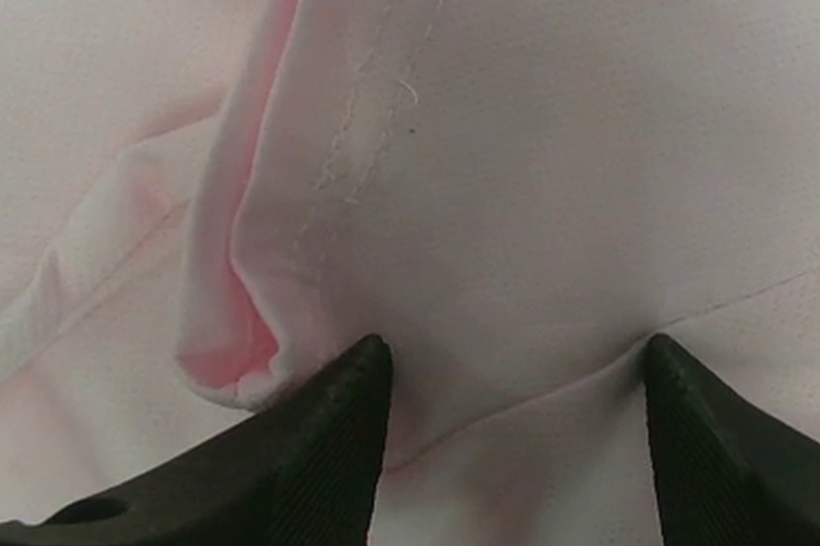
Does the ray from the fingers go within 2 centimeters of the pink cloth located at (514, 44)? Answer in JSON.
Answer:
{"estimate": false}
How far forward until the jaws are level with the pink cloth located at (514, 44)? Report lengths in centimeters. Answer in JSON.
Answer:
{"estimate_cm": 3.0}
